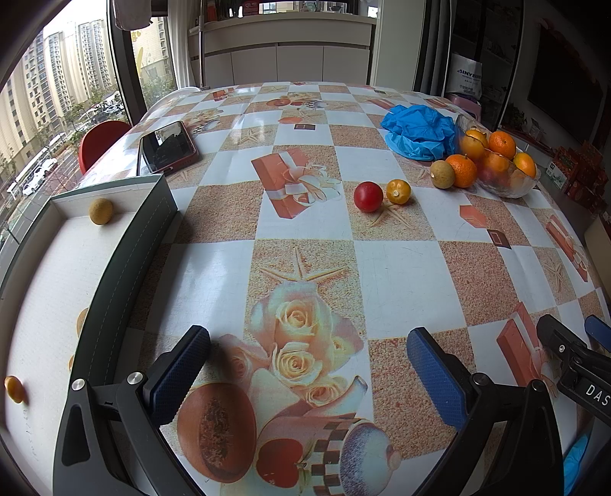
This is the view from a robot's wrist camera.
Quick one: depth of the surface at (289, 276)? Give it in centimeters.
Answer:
13 centimeters
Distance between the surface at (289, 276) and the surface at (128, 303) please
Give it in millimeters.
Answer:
106 millimeters
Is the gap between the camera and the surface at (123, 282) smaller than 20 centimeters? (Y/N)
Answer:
Y
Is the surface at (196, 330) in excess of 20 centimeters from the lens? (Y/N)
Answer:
N
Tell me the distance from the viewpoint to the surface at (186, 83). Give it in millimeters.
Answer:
1049 millimeters
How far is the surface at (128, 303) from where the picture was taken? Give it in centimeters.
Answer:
12 centimeters
